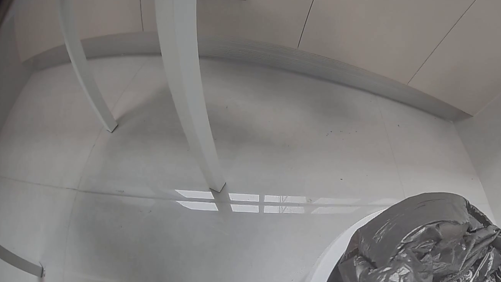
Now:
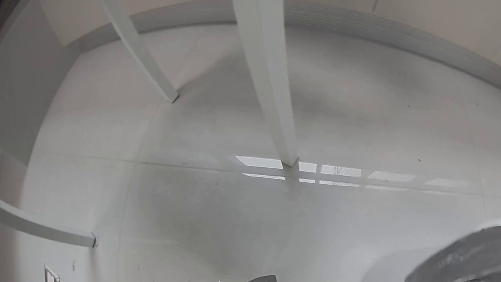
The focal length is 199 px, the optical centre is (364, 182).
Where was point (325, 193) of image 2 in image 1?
[252, 216]
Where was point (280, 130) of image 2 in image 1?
[203, 156]
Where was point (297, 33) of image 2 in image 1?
[230, 67]
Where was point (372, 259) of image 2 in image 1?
[301, 275]
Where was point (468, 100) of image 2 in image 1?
[390, 123]
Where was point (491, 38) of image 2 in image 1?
[406, 66]
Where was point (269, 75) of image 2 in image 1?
[188, 108]
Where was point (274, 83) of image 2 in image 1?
[193, 115]
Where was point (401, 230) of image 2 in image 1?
[327, 245]
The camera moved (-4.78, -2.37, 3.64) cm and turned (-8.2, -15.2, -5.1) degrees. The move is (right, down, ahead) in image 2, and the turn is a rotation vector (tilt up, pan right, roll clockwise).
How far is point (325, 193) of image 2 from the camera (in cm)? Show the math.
Same point in image 1: (252, 216)
Lens distortion: too large to triangulate
Estimated depth ≈ 35.7 cm
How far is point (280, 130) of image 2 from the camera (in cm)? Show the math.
Same point in image 1: (203, 156)
Lens distortion: too large to triangulate
Estimated depth ≈ 23.7 cm
